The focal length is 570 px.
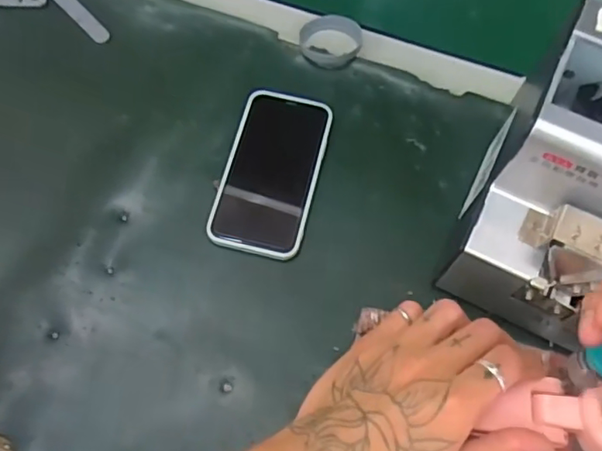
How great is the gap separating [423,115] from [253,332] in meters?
0.238

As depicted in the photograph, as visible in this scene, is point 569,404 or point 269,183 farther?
point 269,183

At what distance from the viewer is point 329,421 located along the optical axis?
325 mm

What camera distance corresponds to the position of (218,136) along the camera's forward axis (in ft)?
1.571

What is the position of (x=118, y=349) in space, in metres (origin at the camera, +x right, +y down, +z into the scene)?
(-0.131, 0.089, 0.407)

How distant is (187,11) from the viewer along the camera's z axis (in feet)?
1.732

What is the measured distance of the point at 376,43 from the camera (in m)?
0.520

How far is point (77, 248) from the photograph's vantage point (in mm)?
433

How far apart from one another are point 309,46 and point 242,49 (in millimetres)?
61

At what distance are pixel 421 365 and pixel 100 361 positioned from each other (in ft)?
0.734

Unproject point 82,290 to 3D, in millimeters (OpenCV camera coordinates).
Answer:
(-162, 49, 420)

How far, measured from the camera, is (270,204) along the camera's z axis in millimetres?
450

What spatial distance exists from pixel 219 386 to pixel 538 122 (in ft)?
0.891

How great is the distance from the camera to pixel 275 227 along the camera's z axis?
0.446 metres

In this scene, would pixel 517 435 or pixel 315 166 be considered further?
pixel 315 166

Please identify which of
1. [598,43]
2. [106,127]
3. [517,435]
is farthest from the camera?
[106,127]

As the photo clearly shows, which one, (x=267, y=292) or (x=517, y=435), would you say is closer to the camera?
(x=517, y=435)

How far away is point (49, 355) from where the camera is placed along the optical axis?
0.398 metres

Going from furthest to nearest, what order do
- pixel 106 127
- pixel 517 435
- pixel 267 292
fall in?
pixel 106 127 → pixel 267 292 → pixel 517 435

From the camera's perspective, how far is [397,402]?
12.25 inches

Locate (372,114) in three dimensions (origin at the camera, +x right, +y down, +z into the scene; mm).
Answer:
(62, -97, 496)

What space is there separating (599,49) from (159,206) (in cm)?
32.9

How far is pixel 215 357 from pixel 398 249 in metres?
0.163
